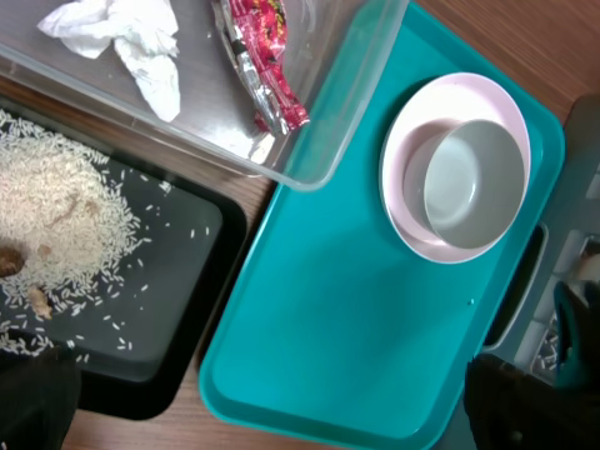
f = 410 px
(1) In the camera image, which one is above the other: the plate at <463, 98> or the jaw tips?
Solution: the plate at <463, 98>
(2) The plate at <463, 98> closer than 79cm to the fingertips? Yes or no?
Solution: yes
